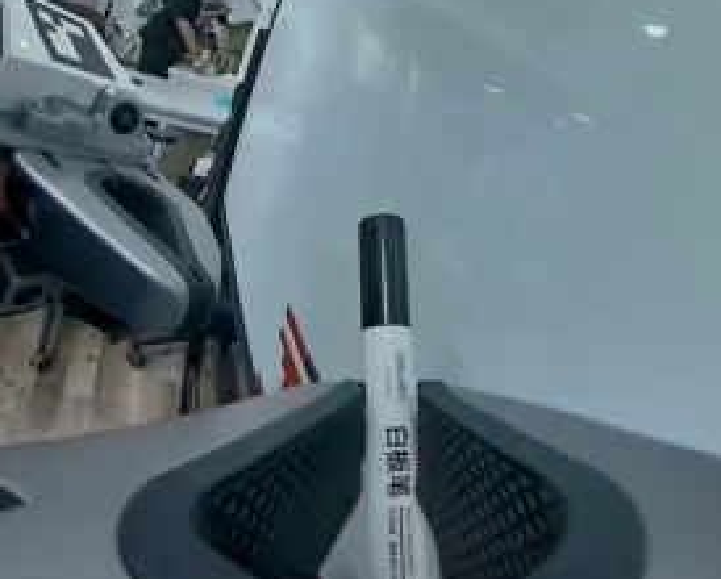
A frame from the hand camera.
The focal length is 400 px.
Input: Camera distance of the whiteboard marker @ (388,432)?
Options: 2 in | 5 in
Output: 5 in
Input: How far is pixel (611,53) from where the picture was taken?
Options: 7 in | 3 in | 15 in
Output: 3 in
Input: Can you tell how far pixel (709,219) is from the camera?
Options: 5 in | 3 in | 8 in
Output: 3 in
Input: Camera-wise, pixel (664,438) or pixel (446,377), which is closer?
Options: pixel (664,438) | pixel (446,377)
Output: pixel (664,438)
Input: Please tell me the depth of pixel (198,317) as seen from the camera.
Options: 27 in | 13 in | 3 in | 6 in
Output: 6 in
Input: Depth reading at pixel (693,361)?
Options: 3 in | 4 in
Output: 3 in
